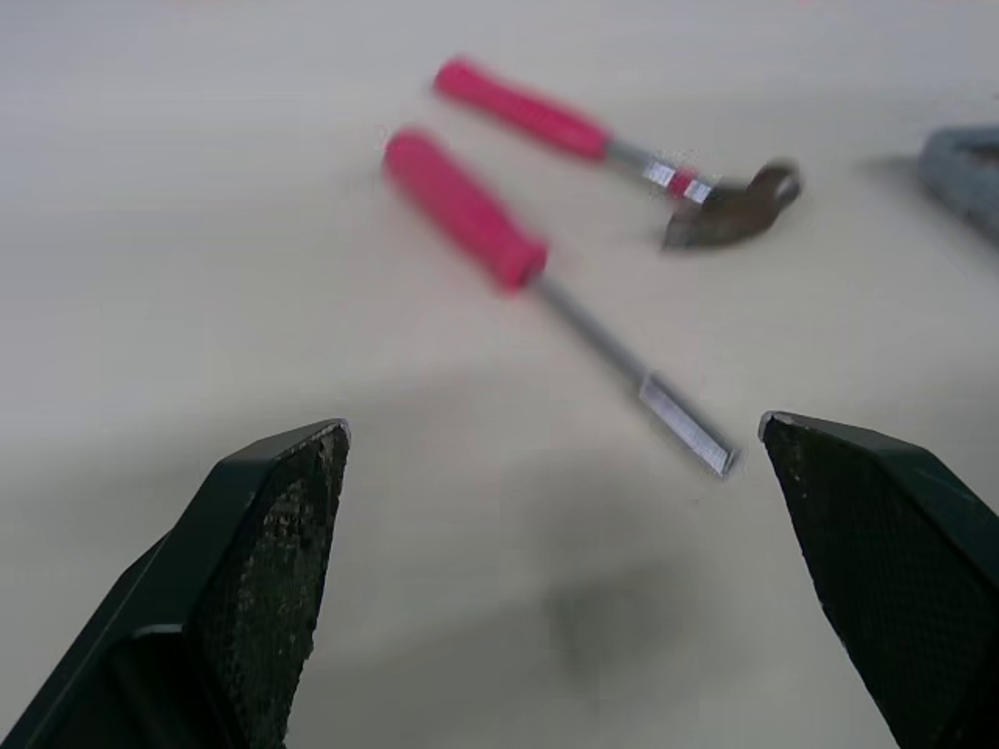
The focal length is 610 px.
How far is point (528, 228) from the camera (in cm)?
21.0
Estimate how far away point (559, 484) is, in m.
0.141
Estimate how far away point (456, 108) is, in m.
0.265
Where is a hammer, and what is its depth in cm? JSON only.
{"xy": [720, 214], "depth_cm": 21.9}
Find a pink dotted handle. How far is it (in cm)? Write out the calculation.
Location: (425, 170)
Endpoints: (443, 229), (481, 188)
Size in the image = √((481 - 443)² + (229 - 188)²) = 56 px
True size ≈ 1.9 cm
Depth = focal length × true size / size in the image = 610 × 1.9 / 56 = 20.7 cm
